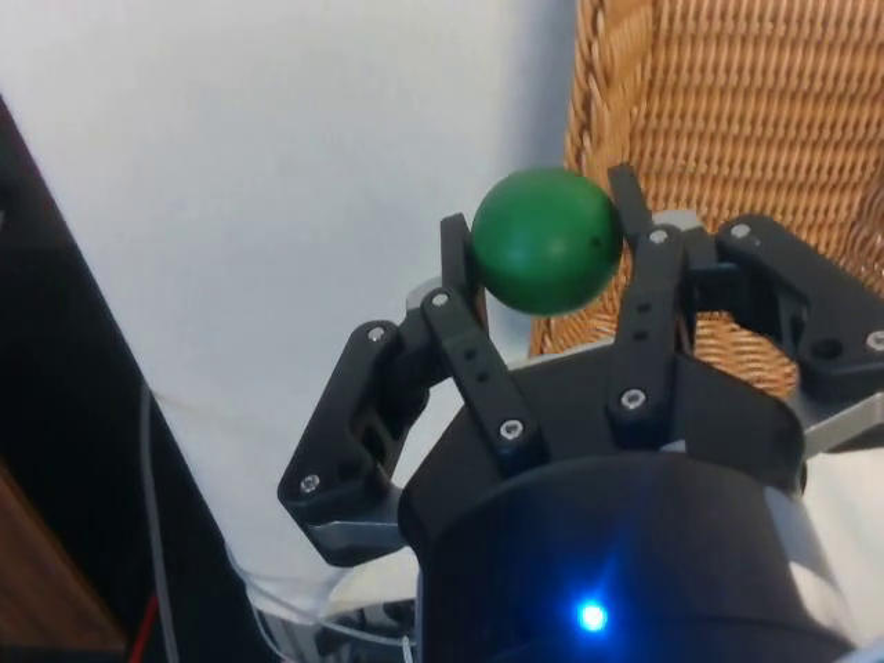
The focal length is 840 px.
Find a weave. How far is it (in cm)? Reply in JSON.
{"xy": [731, 123], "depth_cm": 40.3}
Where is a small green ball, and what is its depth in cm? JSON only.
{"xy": [544, 239], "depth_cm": 19.4}
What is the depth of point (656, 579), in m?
0.10
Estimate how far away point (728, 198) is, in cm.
43.2
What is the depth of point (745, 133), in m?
0.41
